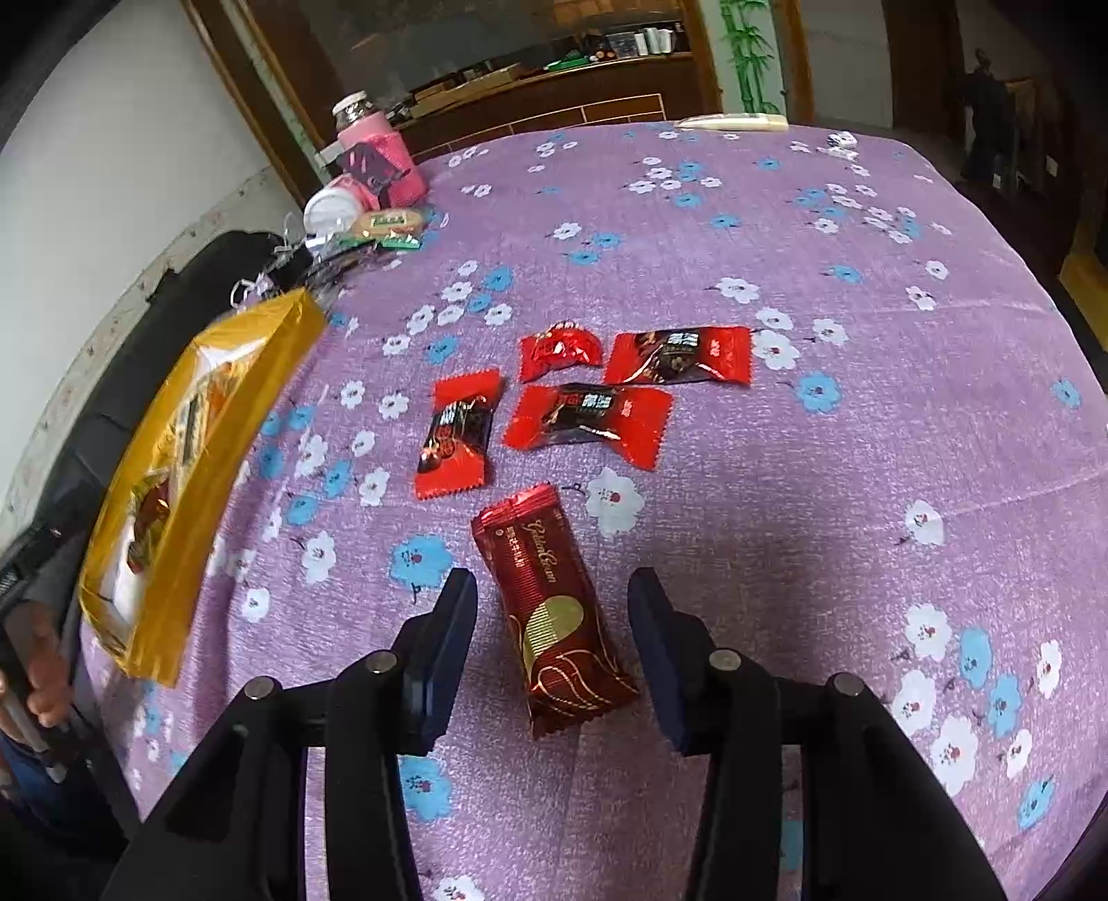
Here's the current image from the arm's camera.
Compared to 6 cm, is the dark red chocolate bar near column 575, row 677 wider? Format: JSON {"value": false}
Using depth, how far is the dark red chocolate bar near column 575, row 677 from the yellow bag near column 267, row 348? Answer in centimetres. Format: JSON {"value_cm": 29.2}
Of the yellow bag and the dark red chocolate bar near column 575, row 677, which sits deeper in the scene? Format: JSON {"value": "yellow bag"}
